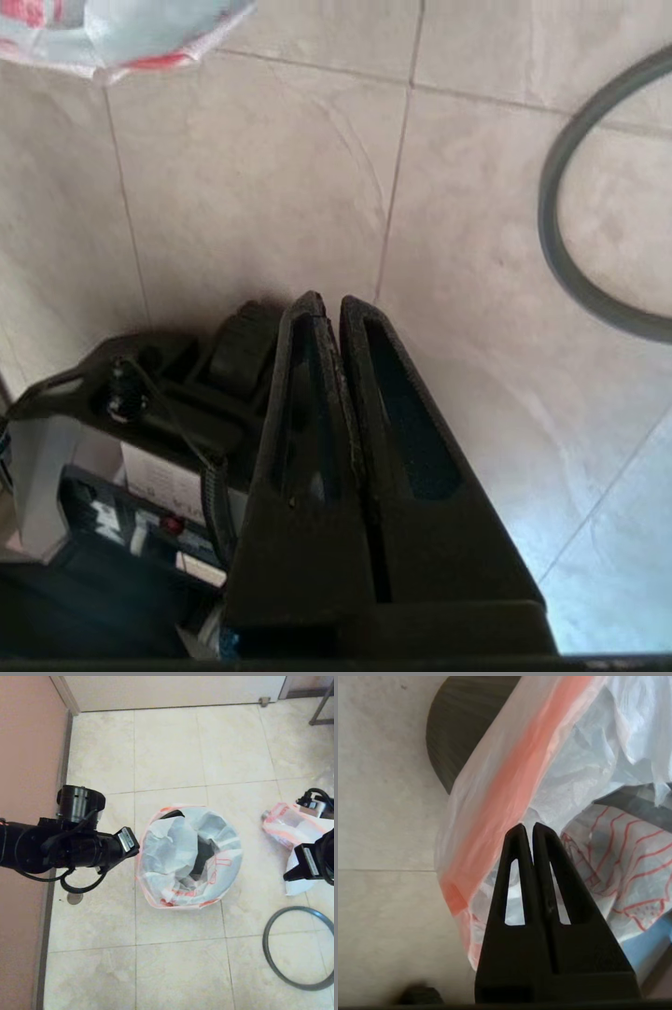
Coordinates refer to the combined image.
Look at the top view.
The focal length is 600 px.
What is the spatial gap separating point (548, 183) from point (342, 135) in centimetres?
17.3

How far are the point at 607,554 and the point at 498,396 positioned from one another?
298 mm

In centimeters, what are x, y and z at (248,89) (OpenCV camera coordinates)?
(-7.9, -21.6, 52.4)

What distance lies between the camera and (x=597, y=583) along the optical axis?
841 mm

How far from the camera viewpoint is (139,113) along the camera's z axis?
58.3cm

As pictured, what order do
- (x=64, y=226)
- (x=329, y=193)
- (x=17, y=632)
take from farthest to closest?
1. (x=64, y=226)
2. (x=329, y=193)
3. (x=17, y=632)

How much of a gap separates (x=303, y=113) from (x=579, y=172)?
229mm

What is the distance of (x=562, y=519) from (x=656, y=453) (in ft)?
0.57

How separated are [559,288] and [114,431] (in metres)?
0.42

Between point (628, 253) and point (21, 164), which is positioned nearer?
point (628, 253)

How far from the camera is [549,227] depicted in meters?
0.52

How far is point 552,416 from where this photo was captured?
67.0 centimetres

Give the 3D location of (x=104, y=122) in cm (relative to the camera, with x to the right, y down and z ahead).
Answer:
(-24.1, -22.2, 60.7)

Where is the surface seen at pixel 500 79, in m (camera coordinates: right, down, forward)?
(0.120, -0.189, 0.452)

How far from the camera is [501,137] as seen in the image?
0.48 meters

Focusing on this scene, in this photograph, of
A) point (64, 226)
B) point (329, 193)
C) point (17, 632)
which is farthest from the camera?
point (64, 226)

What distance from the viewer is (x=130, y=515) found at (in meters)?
0.63

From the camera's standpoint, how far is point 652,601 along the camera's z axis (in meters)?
0.82

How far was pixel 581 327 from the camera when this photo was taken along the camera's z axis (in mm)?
579

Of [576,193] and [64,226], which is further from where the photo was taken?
[64,226]

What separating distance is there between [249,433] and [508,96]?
1.150 feet

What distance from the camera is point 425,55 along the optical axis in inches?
17.96
